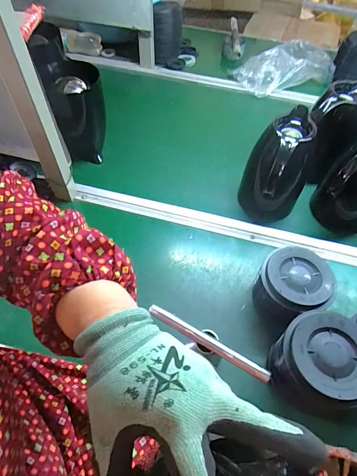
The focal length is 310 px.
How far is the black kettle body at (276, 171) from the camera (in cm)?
62.8
